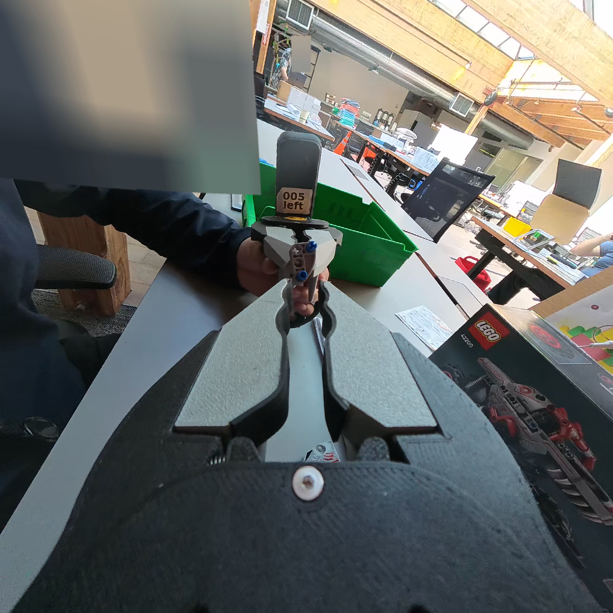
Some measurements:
> Would you say pixel (497, 280) lies more than 2 m from where the camera is?
yes
> So how far away from us is pixel (431, 596) in this picture (m)? Leave out the unit.
0.038
> Does the gap between the lens and pixel (215, 378) exceed 0.2 m?
no
> Please report the distance between the lens and pixel (44, 434). Give it in m. Leave out the unit.
0.229
> Is pixel (155, 310) nearer the camera than pixel (335, 292), or is it the reverse?
pixel (335, 292)
> distance from camera to pixel (268, 456) (m)? Leave out the unit.
0.219
